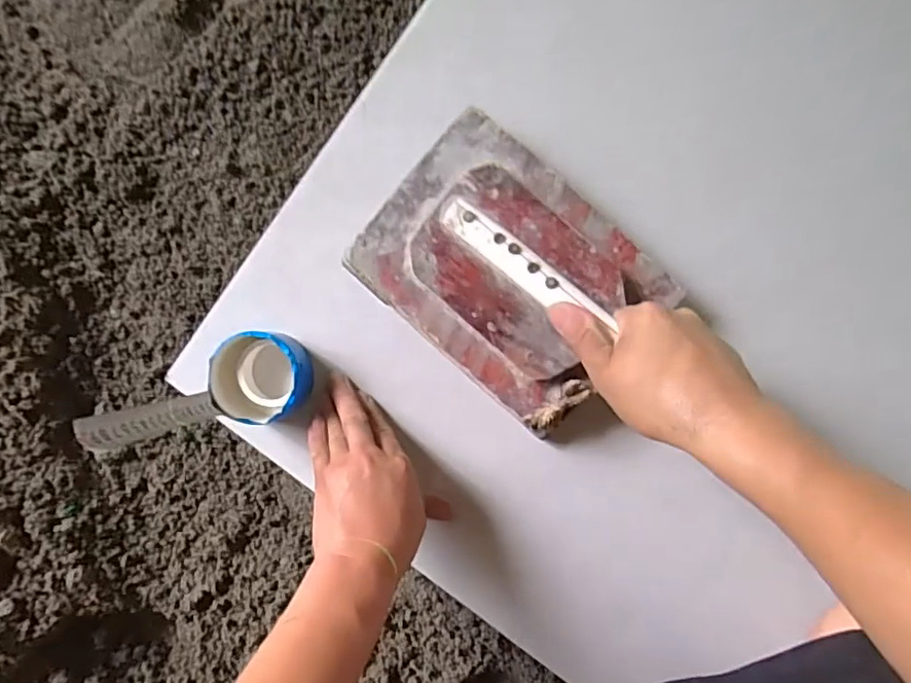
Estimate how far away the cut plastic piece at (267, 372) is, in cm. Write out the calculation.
Opposite edges: (207, 377), (314, 377)
Real size: about 8.8 cm
Size in pixels = 314 - 207 = 107 px
Focal length: about 580 px
Distance = focal length * real size / size in pixels = 580 * 8.8 / 107 = 47.7 cm
